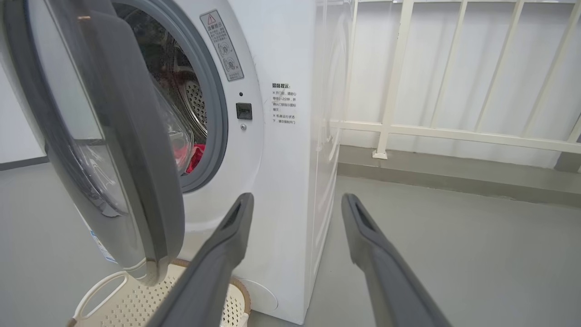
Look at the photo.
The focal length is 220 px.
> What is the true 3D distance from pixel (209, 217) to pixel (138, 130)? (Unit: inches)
That's roughly 11.4 inches.
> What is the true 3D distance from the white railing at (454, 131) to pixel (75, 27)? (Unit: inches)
That's roughly 46.4 inches.
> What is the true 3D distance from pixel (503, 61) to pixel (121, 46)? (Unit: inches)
That's roughly 46.3 inches.
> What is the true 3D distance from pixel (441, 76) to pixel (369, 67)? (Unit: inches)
That's roughly 11.9 inches.
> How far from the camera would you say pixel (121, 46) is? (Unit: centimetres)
Approximately 14.5 centimetres.
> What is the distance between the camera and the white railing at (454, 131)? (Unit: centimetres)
Roughly 93.6 centimetres.
